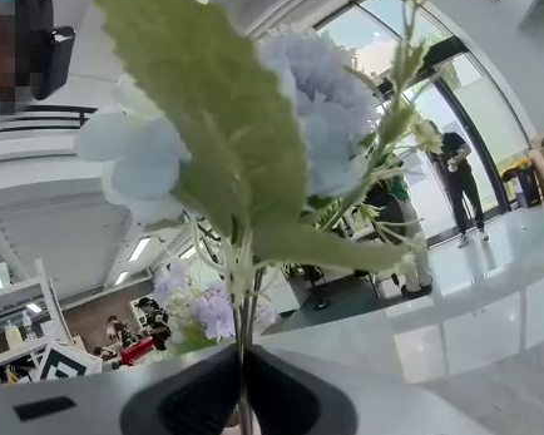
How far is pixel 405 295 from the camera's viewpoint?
71.96 inches

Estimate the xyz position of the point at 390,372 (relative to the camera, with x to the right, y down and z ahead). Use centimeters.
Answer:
(24.0, 27.9, 26.1)

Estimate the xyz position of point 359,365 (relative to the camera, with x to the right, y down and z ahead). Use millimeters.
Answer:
(203, 309, 322)

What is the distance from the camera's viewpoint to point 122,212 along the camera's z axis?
2544 millimetres

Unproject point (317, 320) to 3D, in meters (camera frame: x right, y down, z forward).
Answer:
(0.653, 1.352, 2.296)

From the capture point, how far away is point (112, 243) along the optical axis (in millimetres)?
2962

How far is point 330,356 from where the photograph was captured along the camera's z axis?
0.40m

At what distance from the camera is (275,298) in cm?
321.8

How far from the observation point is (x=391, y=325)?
0.42m

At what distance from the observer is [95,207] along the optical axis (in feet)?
6.75

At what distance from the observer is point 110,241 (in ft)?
9.42

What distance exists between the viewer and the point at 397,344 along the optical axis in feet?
1.09
